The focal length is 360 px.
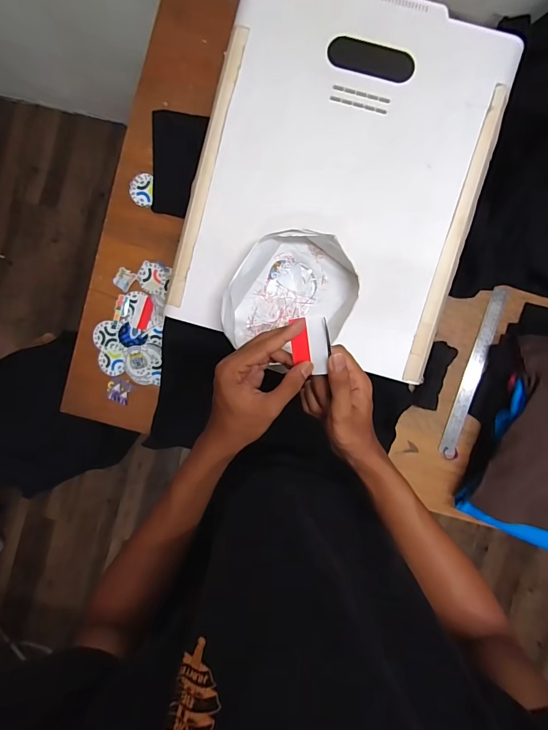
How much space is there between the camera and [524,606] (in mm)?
1561

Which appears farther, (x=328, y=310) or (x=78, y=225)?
(x=78, y=225)

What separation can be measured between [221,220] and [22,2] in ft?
5.317

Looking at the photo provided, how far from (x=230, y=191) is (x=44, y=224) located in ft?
4.360

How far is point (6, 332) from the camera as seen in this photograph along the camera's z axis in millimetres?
1566

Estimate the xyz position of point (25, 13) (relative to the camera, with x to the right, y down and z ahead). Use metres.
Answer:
(-0.930, -1.316, 1.362)

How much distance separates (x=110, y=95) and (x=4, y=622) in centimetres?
224.5

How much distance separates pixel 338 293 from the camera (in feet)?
1.715

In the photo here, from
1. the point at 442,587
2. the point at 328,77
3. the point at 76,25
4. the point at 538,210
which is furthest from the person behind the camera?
the point at 76,25

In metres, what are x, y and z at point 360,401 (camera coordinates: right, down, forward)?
(0.092, 0.039, 0.384)

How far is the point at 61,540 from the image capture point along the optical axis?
1.548 m

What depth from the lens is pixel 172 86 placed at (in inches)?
27.05

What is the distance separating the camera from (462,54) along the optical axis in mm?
504

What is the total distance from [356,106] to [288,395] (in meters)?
0.434

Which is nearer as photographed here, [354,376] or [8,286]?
[354,376]

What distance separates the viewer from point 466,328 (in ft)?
2.251

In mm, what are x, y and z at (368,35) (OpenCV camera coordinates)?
(132, -459, 506)

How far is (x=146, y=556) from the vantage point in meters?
0.369

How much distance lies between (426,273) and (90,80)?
5.758 feet

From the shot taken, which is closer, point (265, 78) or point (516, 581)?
point (265, 78)

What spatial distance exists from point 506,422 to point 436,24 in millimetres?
613

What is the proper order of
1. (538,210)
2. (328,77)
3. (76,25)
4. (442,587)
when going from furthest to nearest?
(76,25)
(538,210)
(328,77)
(442,587)

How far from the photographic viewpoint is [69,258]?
1517 millimetres
